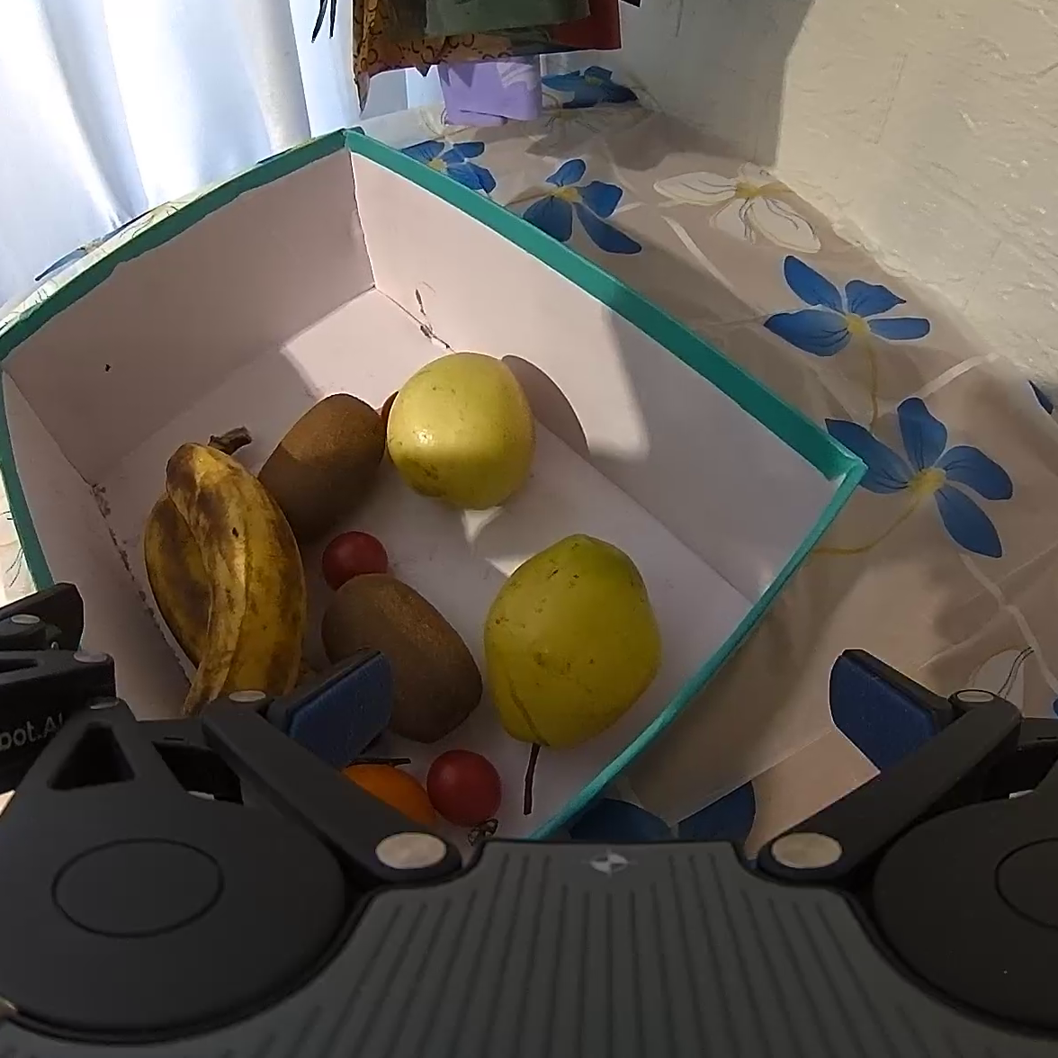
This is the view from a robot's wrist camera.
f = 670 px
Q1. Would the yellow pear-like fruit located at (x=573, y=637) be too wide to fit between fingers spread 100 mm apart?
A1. nope

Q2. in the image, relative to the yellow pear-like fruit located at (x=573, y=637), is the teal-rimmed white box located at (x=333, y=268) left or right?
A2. left

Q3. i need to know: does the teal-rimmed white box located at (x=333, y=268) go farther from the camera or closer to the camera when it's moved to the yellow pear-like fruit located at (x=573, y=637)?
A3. closer

